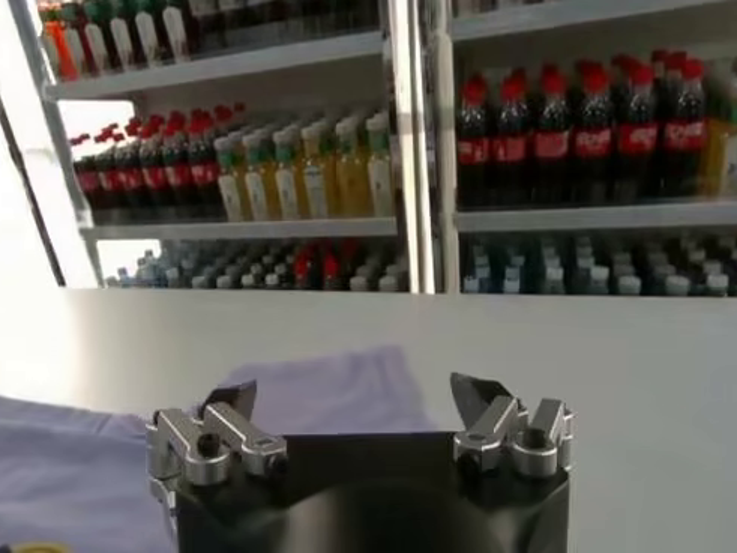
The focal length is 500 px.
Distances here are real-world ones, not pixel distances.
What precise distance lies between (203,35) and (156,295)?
0.726 meters

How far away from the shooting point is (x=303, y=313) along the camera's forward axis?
51.8 centimetres

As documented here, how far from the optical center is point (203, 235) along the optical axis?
119.2 centimetres

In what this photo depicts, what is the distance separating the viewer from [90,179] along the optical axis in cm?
124.8

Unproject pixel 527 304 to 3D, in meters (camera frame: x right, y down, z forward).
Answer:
(0.152, 0.027, 0.484)

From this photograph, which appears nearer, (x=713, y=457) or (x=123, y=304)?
(x=713, y=457)

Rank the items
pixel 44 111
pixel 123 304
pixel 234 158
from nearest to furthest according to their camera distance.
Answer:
pixel 123 304 → pixel 234 158 → pixel 44 111

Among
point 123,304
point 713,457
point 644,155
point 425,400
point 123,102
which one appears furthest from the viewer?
point 123,102

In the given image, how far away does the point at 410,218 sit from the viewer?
940mm

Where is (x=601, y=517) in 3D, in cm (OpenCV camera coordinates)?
(12.3, 12.8, 26.8)

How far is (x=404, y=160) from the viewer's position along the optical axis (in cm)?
89.7

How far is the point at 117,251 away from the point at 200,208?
113.9cm

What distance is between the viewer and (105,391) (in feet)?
1.396

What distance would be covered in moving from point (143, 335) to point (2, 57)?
212.9 cm

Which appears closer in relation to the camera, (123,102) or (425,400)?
(425,400)

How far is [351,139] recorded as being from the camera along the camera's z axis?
1048mm

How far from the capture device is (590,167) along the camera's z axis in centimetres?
93.9

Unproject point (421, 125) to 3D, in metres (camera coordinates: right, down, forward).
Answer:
(0.090, -0.262, 0.874)

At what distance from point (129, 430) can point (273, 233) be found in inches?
31.29

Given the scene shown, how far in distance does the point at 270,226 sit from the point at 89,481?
2.754 ft

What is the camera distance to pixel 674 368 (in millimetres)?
373

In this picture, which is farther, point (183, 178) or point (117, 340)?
point (183, 178)

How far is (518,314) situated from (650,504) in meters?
0.214
